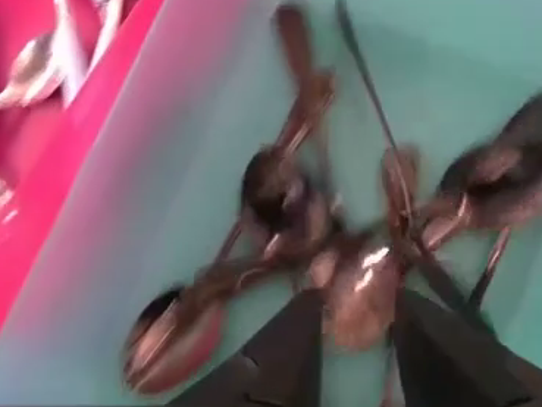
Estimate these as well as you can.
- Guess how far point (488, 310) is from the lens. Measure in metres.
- 0.203 m
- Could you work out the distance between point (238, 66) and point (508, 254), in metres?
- 0.160 m
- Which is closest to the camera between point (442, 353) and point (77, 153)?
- point (442, 353)
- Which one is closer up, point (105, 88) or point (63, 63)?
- point (105, 88)
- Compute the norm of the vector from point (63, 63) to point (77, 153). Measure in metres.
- 0.076 m
